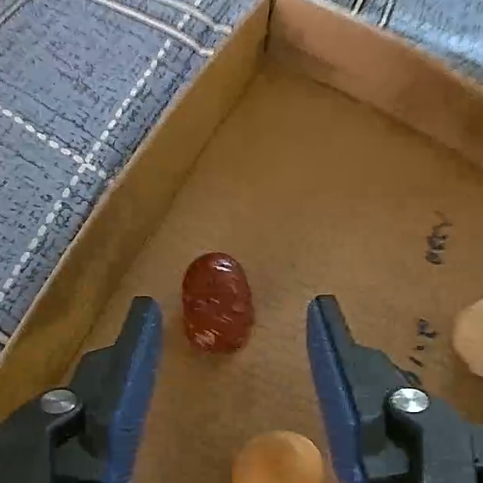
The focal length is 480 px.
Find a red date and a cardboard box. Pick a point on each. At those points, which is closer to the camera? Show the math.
Red date: at (216, 303), depth ~ 14.3 cm
Cardboard box: at (452, 111), depth ~ 18.3 cm
Depths: 14.3 < 18.3
Answer: red date
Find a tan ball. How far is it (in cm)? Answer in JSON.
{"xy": [277, 472], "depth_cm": 11.6}
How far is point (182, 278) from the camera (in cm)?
15.9
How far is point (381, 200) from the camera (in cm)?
18.1
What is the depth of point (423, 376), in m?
0.153
